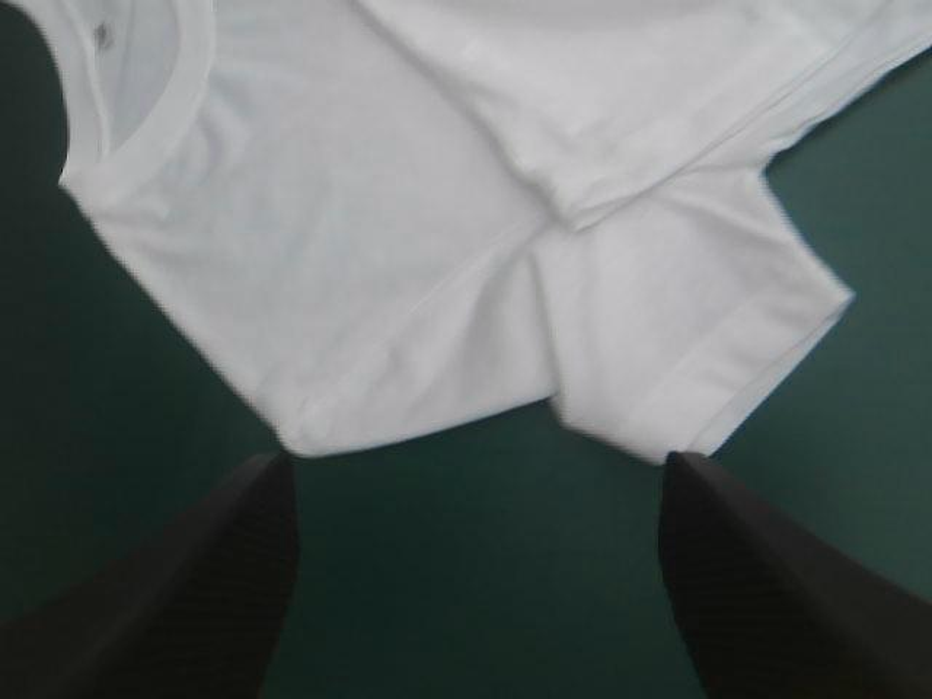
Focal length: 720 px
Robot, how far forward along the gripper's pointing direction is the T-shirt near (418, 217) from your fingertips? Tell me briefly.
That'd be 0.216 meters.
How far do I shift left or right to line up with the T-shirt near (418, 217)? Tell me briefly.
That's 0.022 meters left.
